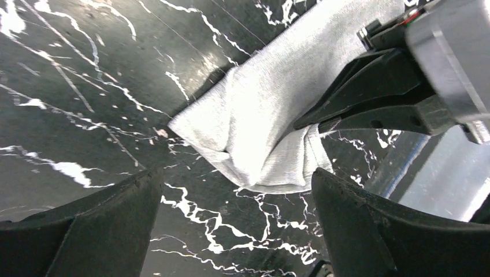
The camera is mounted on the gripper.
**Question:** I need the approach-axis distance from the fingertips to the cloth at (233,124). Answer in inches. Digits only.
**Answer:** 2.4

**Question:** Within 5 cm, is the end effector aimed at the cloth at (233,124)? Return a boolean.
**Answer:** true

